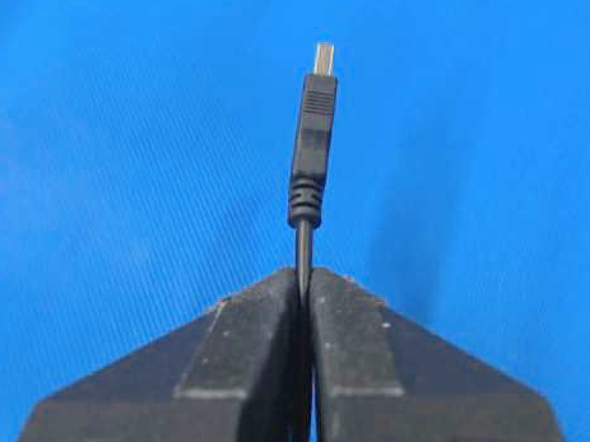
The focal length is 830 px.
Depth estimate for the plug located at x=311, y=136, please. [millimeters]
167
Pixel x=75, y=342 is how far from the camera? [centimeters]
20.0
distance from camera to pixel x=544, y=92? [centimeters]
24.8
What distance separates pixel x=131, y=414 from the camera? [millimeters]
75
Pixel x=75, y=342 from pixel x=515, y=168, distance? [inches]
5.0
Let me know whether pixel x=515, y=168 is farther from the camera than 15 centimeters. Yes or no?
yes
